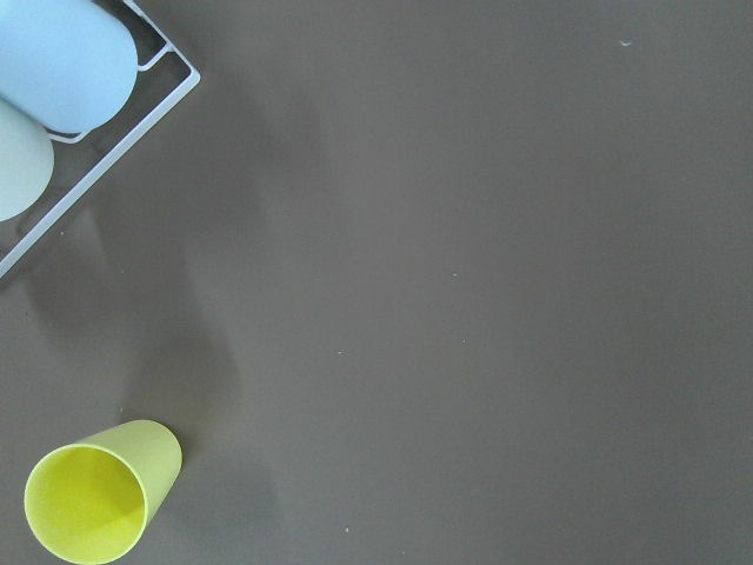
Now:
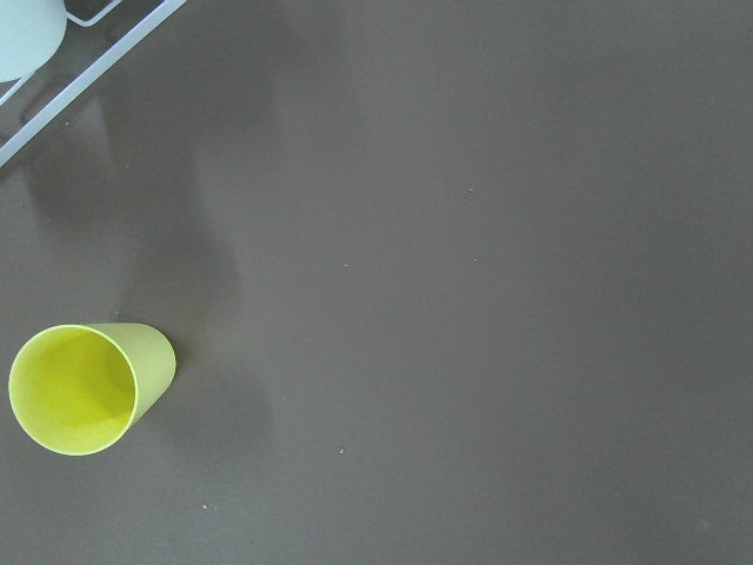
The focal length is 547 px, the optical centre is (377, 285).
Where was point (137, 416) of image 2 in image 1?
[148, 520]
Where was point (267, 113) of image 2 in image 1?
[253, 211]
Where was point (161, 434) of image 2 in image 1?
[172, 523]
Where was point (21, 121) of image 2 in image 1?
[19, 234]
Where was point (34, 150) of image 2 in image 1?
[33, 260]
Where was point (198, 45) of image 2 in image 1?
[182, 150]
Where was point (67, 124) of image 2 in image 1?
[63, 233]
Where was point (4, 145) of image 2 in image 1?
[4, 257]
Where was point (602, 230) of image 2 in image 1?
[582, 300]
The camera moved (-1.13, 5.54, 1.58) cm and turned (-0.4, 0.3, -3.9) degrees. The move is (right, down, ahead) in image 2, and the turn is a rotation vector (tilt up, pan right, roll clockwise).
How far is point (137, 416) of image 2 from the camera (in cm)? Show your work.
In image 1: (148, 520)
Lens distortion: small
With the camera's turn undone = (148, 520) rotated by (0.4, -0.3, 3.9) degrees = (130, 500)
Parallax in y = 500 - 416 = 84 px
Pixels from centre = 500 - 285 = 215 px
Depth = (focal length * move down - pixels from centre * move ahead) / parallax = (547 * 5.54 - 215 * 1.58) / 84 = (3030.38 - 339.7) / 84 = 2690.68 / 84 = 32.0 cm
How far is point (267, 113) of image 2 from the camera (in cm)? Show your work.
In image 1: (253, 211)
Lens distortion: small
With the camera's turn undone = (253, 211) rotated by (0.4, -0.3, 3.9) degrees = (255, 199)
Parallax in y = 199 - 113 = 86 px
Pixels from centre = 199 - 285 = -86 px
Depth = (focal length * move down - pixels from centre * move ahead) / parallax = (547 * 5.54 - (-86) * 1.58) / 86 = (3030.38 - (-135.88)) / 86 = 3166.26 / 86 = 36.8 cm
